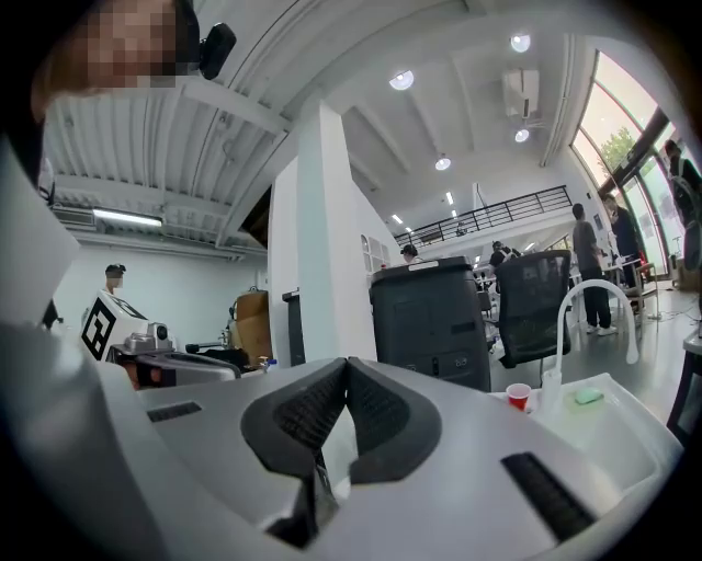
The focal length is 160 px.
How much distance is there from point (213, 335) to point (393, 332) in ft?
12.373

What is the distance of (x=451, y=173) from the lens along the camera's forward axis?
475.3cm

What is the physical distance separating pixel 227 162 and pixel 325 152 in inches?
64.55

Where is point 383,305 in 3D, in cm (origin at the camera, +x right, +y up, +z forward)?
(15.5, -13.8, 79.2)

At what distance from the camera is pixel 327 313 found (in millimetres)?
591

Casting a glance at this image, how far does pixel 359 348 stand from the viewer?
0.626 metres

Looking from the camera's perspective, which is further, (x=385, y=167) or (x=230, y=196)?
(x=385, y=167)

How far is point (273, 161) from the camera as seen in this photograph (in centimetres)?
141.8

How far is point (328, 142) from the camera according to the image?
78.5 cm

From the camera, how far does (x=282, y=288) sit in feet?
4.747

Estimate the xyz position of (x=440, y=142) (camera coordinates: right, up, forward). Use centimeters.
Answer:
(269.3, 406.8, 386.1)

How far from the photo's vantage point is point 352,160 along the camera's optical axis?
4655 mm

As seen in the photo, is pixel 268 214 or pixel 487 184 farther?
pixel 487 184

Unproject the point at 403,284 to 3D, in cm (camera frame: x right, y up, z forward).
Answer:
(24.2, -3.5, 76.0)

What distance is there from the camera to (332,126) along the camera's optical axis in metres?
0.876

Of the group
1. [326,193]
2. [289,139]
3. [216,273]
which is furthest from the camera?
[216,273]

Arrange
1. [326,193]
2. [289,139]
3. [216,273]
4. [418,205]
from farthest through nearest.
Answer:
[418,205], [216,273], [289,139], [326,193]

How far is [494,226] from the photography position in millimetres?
4092

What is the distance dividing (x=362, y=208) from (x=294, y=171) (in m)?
1.311

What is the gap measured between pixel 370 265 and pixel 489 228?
15.390 ft

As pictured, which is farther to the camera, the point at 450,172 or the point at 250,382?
the point at 450,172

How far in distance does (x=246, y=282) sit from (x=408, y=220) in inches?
247.94

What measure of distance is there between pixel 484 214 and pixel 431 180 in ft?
7.149
